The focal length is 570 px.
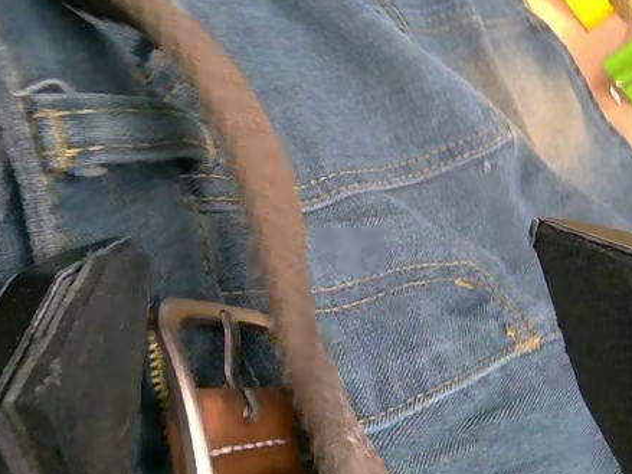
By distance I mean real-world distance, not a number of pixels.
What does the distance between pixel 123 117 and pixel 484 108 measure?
21.6 centimetres

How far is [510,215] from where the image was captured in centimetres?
25.1

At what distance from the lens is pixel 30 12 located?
10.4cm

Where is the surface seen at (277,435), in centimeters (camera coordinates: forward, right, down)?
(9.1, -0.6, 3.2)

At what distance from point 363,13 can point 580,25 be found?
0.281 metres

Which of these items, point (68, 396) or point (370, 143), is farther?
point (370, 143)

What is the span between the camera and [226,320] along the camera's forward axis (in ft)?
0.356

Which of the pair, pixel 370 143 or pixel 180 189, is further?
pixel 370 143

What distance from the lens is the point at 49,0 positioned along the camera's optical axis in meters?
0.109

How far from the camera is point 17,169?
0.091 m

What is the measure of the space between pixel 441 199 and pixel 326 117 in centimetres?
5.7

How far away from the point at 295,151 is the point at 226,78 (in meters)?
0.095

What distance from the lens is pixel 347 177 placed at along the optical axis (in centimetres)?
19.7

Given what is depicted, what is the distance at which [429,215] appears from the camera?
0.707ft

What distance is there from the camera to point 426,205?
21.9cm

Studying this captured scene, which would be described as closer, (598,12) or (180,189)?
(180,189)

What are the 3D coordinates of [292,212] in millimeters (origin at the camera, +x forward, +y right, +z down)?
(94, -4, -4)

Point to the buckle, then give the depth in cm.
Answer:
(190, 414), 9.0 cm
